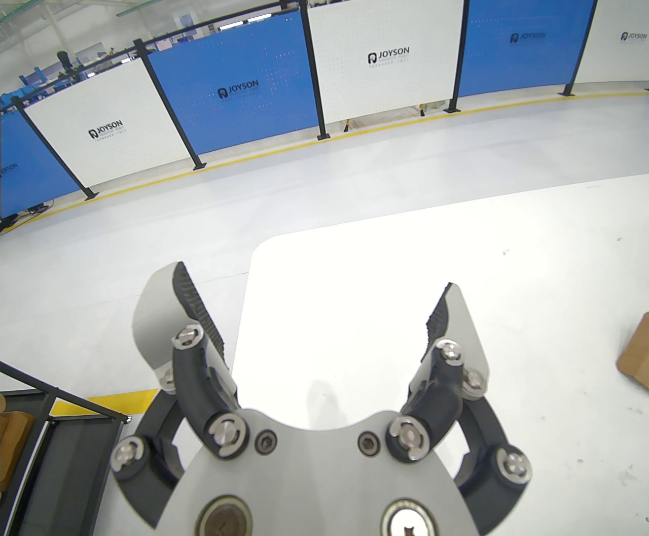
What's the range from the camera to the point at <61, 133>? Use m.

2.25 metres

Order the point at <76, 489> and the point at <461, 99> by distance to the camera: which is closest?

the point at <76, 489>

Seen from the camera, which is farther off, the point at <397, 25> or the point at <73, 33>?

the point at <73, 33>

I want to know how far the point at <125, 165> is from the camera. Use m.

2.59 metres

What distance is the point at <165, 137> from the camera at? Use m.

2.45 metres

